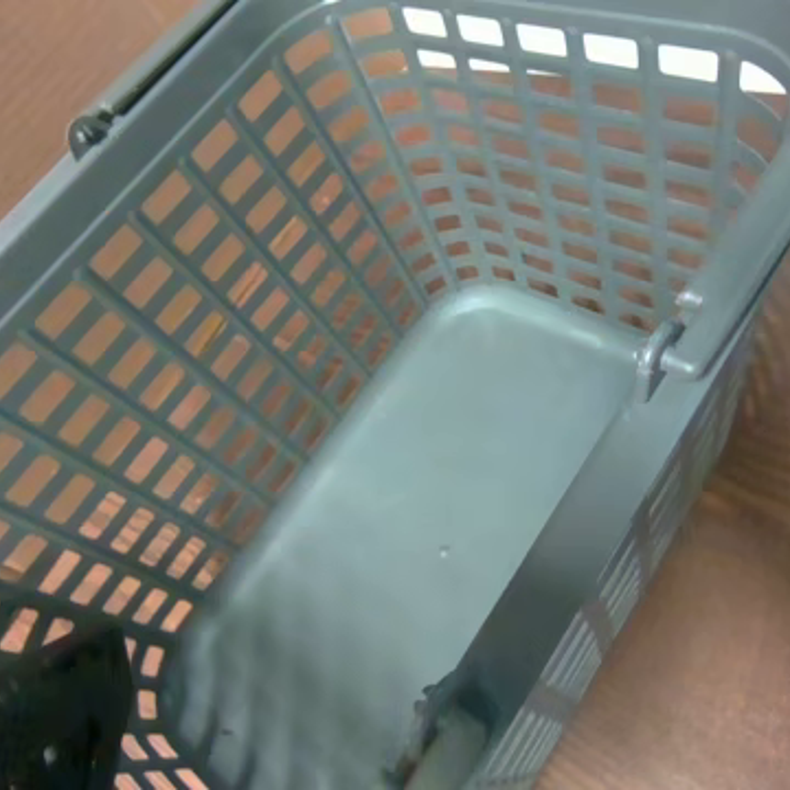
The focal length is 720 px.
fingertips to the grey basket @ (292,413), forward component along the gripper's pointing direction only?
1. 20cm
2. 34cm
2
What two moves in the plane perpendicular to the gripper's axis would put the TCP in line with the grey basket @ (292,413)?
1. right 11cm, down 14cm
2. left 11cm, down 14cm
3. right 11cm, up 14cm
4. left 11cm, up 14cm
2
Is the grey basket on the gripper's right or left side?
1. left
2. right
1
